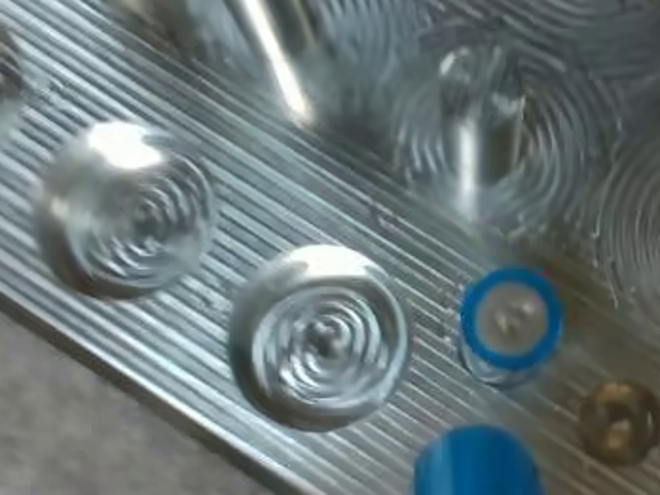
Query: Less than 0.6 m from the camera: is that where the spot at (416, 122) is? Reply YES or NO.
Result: YES
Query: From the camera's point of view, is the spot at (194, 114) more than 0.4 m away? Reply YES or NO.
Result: NO
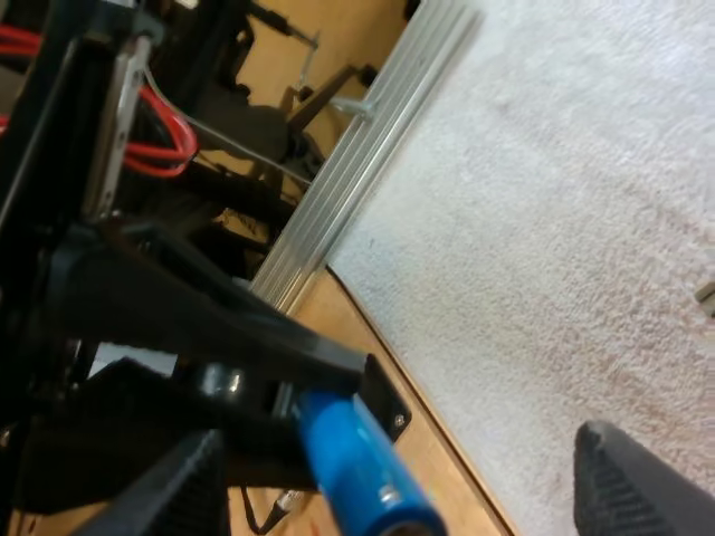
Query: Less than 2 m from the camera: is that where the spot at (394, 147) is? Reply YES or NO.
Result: YES
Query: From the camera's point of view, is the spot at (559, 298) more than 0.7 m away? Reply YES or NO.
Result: NO
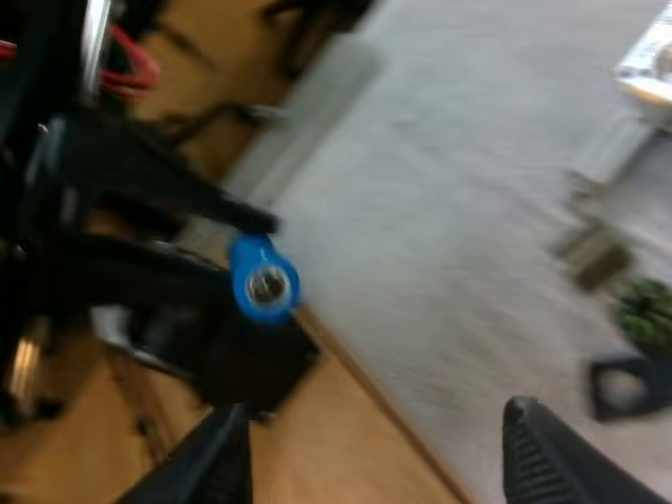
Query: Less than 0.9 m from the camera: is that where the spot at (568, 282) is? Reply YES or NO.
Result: YES
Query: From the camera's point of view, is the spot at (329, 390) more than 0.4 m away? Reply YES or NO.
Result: YES
